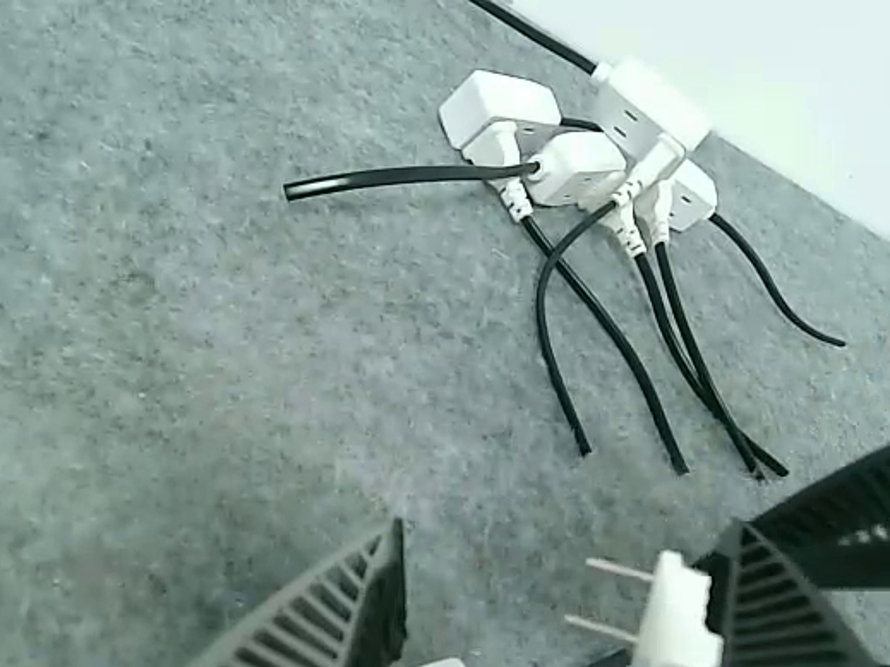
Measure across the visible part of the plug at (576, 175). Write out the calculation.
True span ≈ 3.2 cm
Edges: (576, 132), (576, 203)
Span in pixels = 203 − 132 = 71 px
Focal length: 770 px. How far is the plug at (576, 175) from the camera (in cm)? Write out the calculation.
Depth = focal length × true span ÷ span in pixels = 770 × 3.2 ÷ 71 = 34.7 cm
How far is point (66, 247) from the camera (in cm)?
20.4
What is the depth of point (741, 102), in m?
0.523
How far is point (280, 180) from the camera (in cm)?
26.4
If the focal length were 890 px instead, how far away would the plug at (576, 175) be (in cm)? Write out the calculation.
Depth = focal length × true span ÷ span in pixels = 890 × 3.2 ÷ 71 = 40.1 cm
